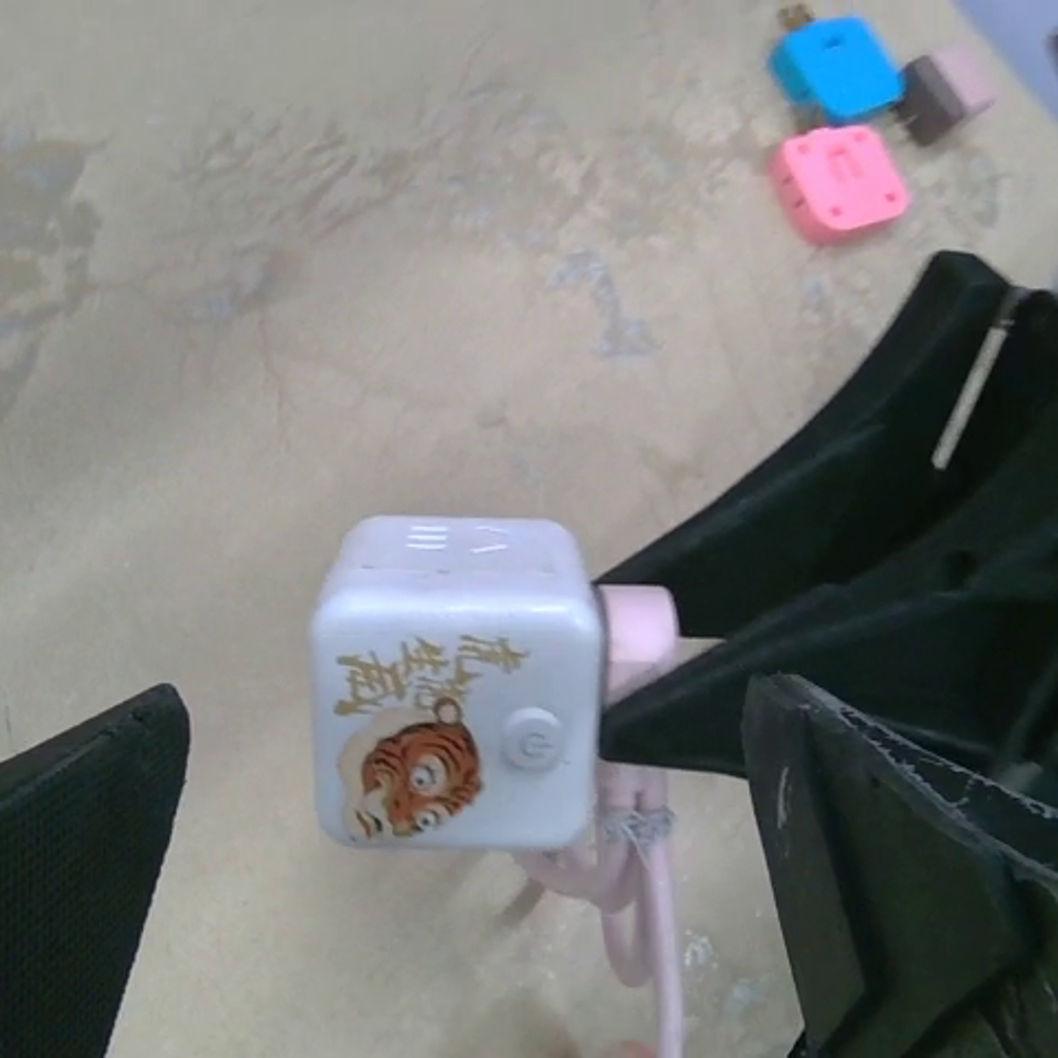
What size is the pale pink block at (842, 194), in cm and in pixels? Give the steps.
Actual span: about 5.8 cm
Endpoints: (818, 128), (857, 233)
Span in pixels = sqrt((857 - 818)^2 + (233 - 128)^2) = 112 px
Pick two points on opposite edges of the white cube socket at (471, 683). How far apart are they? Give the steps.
Actual span: about 5.5 cm
Endpoints: (317, 680), (603, 686)
Span in pixels = sqrt((603 - 317)^2 + (686 - 680)^2) = 286 px
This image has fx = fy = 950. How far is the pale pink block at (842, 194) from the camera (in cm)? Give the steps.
Depth = focal length * actual span / span in pixels = 950 * 5.8 / 112 = 49.2 cm
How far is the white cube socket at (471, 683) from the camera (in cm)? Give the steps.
Depth = focal length * actual span / span in pixels = 950 * 5.5 / 286 = 18.3 cm
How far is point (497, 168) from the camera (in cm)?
41.9
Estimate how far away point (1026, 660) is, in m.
0.183
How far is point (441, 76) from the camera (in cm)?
42.2
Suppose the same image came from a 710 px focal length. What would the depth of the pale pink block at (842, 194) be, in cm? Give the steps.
Depth = focal length * actual span / span in pixels = 710 * 5.8 / 112 = 36.8 cm
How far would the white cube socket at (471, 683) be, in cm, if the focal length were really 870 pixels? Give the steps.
Depth = focal length * actual span / span in pixels = 870 * 5.5 / 286 = 16.7 cm
